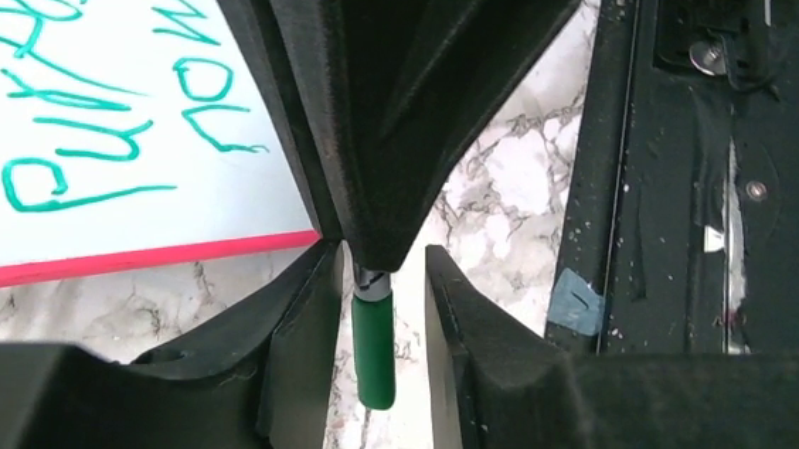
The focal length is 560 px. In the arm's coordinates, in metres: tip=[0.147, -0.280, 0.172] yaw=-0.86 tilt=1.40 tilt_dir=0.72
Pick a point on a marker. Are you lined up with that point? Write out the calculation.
Marker: pixel (373, 296)
Where the gripper would land if lowered vertically: (376, 259)
Offset right in the picture ~ -0.001 m
Offset up in the picture ~ -0.011 m
Picture right, in the arm's axes = (cos(yaw), sin(yaw)) = (cos(-0.86), sin(-0.86)) = (0.652, -0.758)
Picture up, in the arm's axes = (-sin(yaw), cos(yaw)) = (0.758, 0.652)
Move = offset right * picture right + offset up * picture up = -0.001 * (0.652, -0.758) + (-0.011) * (0.758, 0.652) = (-0.009, -0.006) m
Target = tip + move = (0.147, -0.280) + (-0.009, -0.006) = (0.138, -0.286) m
Length of the move = sqrt((-0.009)**2 + (-0.006)**2) = 0.011 m
Lined up (within 0.02 m)? 0.011 < 0.02, so yes
